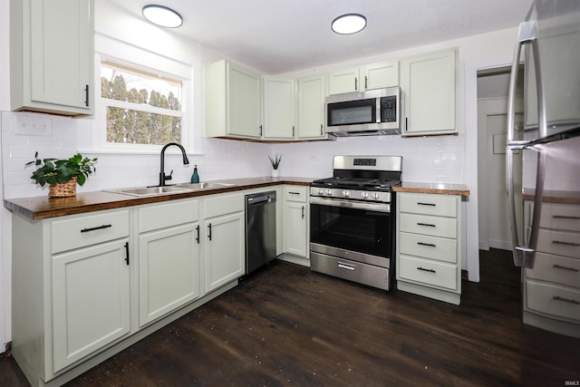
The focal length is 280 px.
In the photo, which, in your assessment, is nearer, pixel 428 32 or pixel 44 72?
pixel 44 72

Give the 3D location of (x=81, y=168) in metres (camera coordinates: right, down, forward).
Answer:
(-1.37, -0.17, 1.86)

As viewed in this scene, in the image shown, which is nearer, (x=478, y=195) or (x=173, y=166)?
(x=173, y=166)

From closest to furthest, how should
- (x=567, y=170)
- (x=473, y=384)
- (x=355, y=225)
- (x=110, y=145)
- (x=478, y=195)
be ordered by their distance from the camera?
1. (x=567, y=170)
2. (x=473, y=384)
3. (x=110, y=145)
4. (x=355, y=225)
5. (x=478, y=195)

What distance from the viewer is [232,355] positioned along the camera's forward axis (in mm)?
1737

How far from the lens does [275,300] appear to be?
7.98ft

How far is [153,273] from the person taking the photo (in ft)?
6.28

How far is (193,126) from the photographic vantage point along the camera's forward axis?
3.01 meters

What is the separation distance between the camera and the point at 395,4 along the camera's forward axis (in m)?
2.24

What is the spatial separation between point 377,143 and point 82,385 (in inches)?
126

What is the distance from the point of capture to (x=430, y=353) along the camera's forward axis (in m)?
1.75

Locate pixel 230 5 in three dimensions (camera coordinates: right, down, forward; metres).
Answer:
(-0.48, -1.50, 2.27)

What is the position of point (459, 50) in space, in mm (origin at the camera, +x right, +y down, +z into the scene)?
(1578, -1337, 2648)

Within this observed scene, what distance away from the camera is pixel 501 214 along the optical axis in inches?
149

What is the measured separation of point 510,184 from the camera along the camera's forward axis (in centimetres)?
114

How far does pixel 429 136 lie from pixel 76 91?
9.96ft

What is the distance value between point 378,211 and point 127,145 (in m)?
2.29

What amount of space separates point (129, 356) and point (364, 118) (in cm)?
276

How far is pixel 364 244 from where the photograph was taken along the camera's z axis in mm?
2707

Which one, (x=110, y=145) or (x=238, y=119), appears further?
(x=238, y=119)

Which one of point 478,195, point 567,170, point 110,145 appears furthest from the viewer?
point 478,195

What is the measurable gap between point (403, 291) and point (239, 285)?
60.7 inches

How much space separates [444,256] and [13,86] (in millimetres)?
3248
